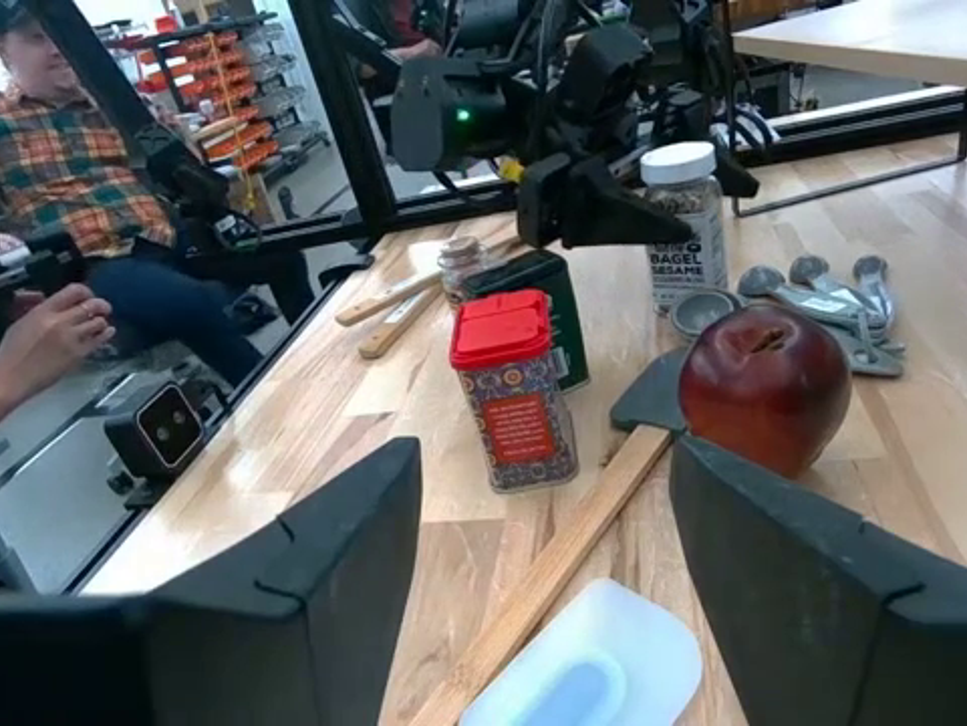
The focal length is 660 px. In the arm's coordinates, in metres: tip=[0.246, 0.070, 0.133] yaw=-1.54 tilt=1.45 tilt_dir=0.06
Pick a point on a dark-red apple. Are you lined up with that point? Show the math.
Dark-red apple: at (764, 384)
Where the gripper would land, going straight down: below the image
Gap right in the image ≈ 0.078 m
Gap up in the image ≈ 0.132 m
Image right, in the arm's axes = (cos(yaw), sin(yaw)) = (cos(-1.54), sin(-1.54)) = (0.031, -1.000)
Image up, in the arm's axes = (-sin(yaw), cos(yaw)) = (1.000, 0.031)
Move = gap right × image right + gap up × image up = 0.078 × (0.031, -1.000) + 0.132 × (1.000, 0.031) = (0.134, -0.074) m
Goal = tip + move = (0.246, 0.070) + (0.134, -0.074) = (0.380, -0.004) m
Length of the move = √(0.134² + (-0.074)²) = 0.153 m
Lined up (within 0.02 m)? 0.153 ≥ 0.02, so no
